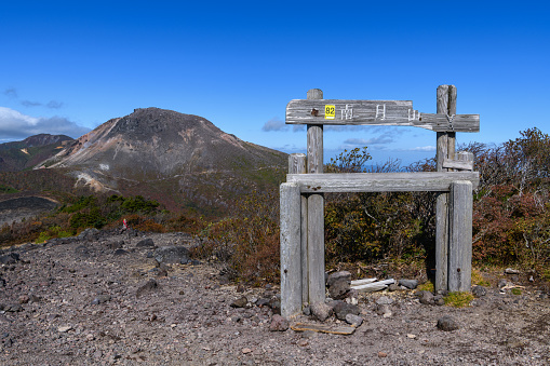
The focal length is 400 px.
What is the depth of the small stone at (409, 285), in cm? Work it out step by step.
Edges: (398, 284), (418, 284)
True span ~ 33.9 cm
Span in the image = 418 - 398 = 20 px
Depth = focal length * true span / span in the image = 400 * 33.9 / 20 = 678.0 cm
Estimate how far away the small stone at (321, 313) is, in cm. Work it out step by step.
Edges: (310, 310), (332, 310)
True span ~ 31.7 cm
Span in the image = 332 - 310 = 22 px
Depth = focal length * true span / span in the image = 400 * 31.7 / 22 = 576.4 cm
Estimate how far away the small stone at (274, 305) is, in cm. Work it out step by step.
Edges: (275, 296), (275, 314)
True span ~ 28.5 cm
Span in the image = 314 - 296 = 18 px
Depth = focal length * true span / span in the image = 400 * 28.5 / 18 = 633.3 cm
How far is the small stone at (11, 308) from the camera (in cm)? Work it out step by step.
Edges: (0, 308), (22, 307)
True span ~ 35.8 cm
Span in the image = sqrt((22 - 0)**2 + (308 - 307)**2) = 22 px
Depth = focal length * true span / span in the image = 400 * 35.8 / 22 = 650.9 cm
